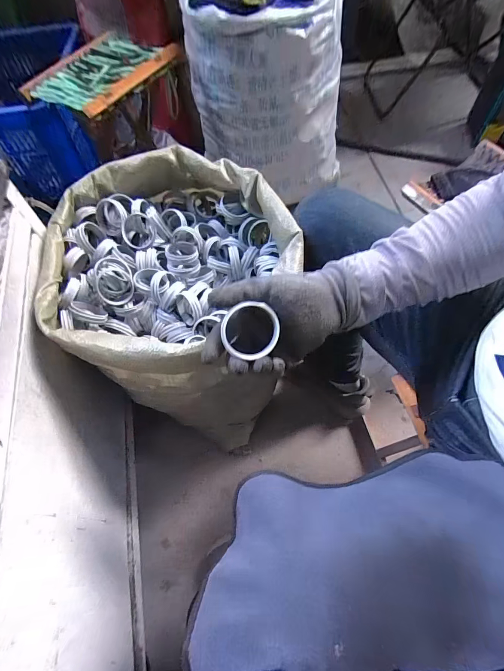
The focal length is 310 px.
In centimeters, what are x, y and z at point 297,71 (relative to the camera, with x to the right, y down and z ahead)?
(10.3, -58.5, 87.0)

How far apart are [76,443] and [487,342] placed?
1.977 feet

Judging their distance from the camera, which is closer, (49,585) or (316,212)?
(49,585)

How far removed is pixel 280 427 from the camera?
2.528ft

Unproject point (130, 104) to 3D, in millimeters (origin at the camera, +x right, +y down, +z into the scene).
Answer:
(-324, -578, 955)

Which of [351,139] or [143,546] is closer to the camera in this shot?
[143,546]

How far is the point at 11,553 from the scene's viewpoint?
11.71 inches

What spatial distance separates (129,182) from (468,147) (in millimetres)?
1258

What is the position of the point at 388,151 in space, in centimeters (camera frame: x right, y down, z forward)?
(49.0, -62.4, 129.9)

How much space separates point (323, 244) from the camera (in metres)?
0.498

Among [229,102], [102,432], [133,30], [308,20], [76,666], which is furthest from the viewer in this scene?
[133,30]

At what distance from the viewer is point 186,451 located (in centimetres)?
73.7

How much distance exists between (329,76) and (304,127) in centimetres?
10.9

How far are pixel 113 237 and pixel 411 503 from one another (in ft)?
2.101

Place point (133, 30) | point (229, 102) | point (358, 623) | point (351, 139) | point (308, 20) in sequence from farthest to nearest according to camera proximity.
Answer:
point (351, 139)
point (133, 30)
point (229, 102)
point (308, 20)
point (358, 623)

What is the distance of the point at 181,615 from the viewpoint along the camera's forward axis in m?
0.593

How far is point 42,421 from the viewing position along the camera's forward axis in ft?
1.366

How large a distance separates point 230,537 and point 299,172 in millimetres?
1051

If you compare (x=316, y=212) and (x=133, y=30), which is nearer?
(x=316, y=212)

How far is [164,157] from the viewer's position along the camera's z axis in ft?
2.020

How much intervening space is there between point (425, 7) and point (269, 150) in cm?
89.9

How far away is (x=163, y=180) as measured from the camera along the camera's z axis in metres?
0.653

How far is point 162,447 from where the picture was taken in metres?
0.728
